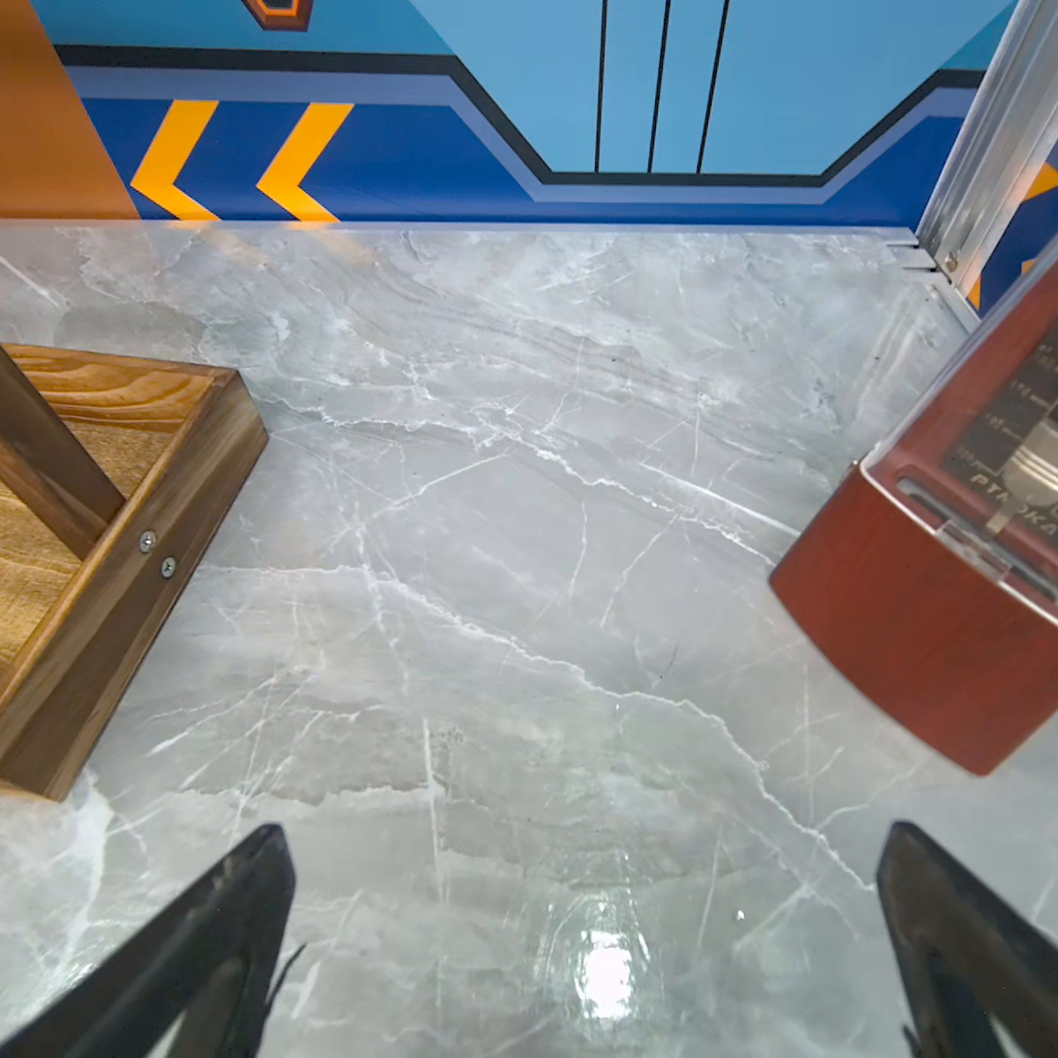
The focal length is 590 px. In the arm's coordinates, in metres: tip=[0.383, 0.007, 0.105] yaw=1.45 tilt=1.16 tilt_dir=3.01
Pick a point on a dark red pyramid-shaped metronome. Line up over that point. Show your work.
Dark red pyramid-shaped metronome: at (949, 659)
Going straight down, the gripper lands at: (575, 935)
Offset right in the picture ≈ 0.111 m
Offset up in the picture ≈ 0.063 m
Picture right, in the arm's axes = (cos(yaw), sin(yaw)) = (cos(1.45), sin(1.45)) = (0.121, 0.993)
Picture up, in the arm's axes = (-sin(yaw), cos(yaw)) = (-0.993, 0.121)
Move = offset right × picture right + offset up × picture up = 0.111 × (0.121, 0.993) + 0.063 × (-0.993, 0.121) = (-0.049, 0.118) m
Target = tip + move = (0.383, 0.007) + (-0.049, 0.118) = (0.334, 0.125) m
Length of the move = √((-0.049)² + 0.118²) = 0.128 m
Lined up before the move (within 0.02 m)? 0.128 ≥ 0.02, so no
